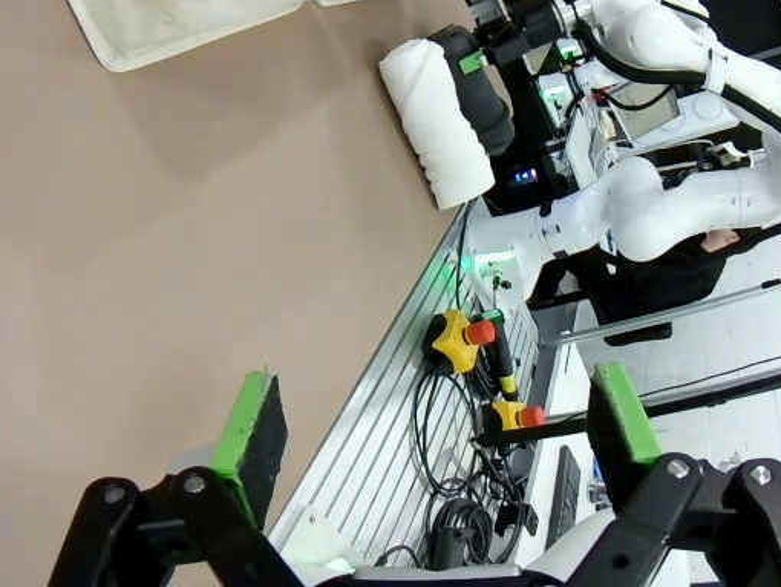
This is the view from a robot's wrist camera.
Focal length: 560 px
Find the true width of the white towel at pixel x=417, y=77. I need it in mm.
About 69 mm.

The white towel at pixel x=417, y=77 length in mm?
About 206 mm.

